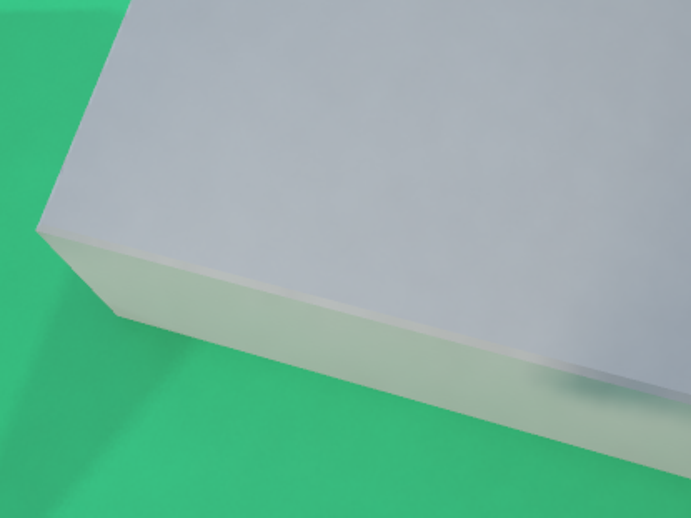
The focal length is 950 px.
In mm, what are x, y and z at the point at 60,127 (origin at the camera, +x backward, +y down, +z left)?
(-159, -22, 48)

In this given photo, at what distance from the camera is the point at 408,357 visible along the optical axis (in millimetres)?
116

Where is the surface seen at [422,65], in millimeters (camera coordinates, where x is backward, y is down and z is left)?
(-116, -23, -9)

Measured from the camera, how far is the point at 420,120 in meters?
0.114

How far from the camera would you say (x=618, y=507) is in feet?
0.429

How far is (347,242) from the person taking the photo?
0.109m

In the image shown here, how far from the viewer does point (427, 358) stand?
114mm

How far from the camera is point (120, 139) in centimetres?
11.6

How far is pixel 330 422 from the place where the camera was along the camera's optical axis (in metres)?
0.137

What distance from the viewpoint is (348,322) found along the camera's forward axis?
11.0 centimetres

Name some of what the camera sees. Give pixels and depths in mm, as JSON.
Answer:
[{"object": "box", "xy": [556, 177], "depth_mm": 110}]
